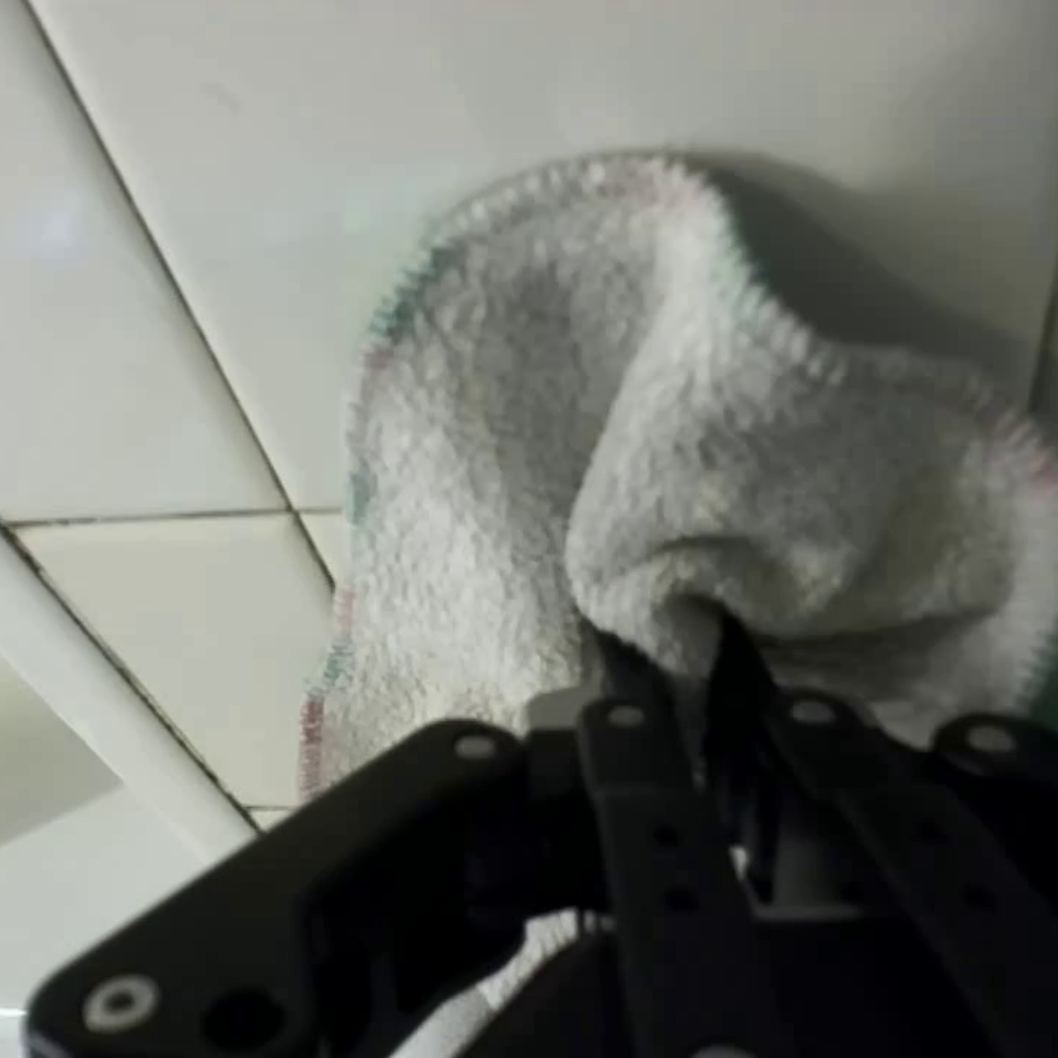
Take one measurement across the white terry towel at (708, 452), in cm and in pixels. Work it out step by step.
Real size ≈ 9.4 cm
Edge pixels: (347, 486), (1033, 422)
Size in the image = √((1033 − 347)² + (486 − 422)²) = 689 px
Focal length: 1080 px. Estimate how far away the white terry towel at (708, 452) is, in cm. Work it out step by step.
Distance = focal length × real size ÷ size in the image = 1080 × 9.4 ÷ 689 = 14.7 cm
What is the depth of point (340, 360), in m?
0.155
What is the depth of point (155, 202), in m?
0.139
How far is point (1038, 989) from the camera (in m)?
0.076
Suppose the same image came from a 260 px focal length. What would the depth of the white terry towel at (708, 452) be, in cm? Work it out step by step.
Distance = focal length × real size ÷ size in the image = 260 × 9.4 ÷ 689 = 3.5 cm
